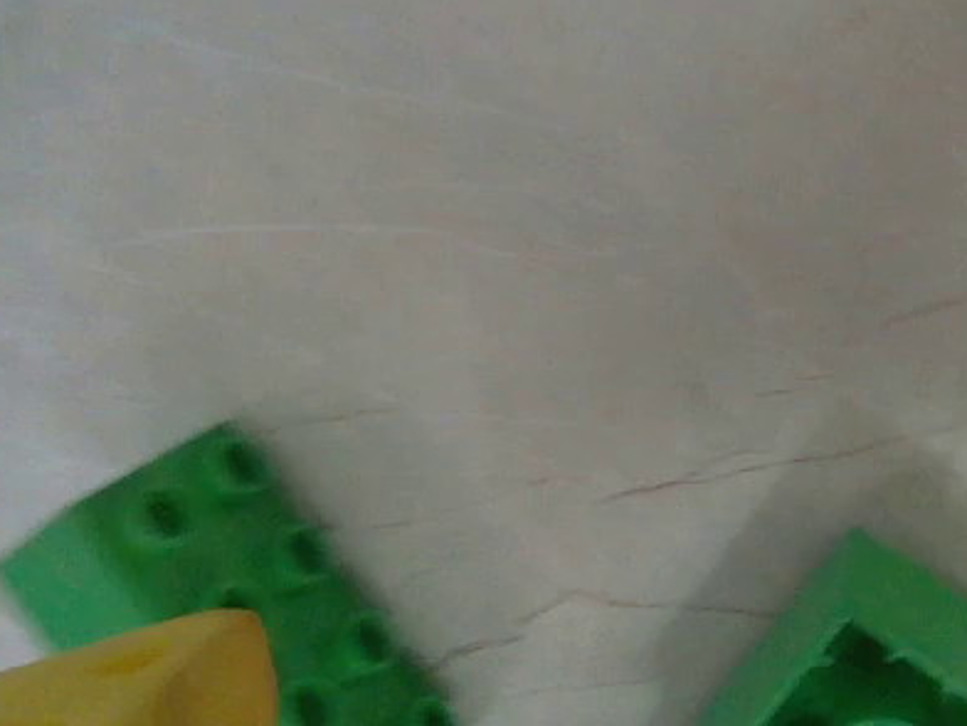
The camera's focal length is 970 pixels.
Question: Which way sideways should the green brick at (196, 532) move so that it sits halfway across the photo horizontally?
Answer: right

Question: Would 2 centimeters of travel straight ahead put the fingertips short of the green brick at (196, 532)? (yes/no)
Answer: yes

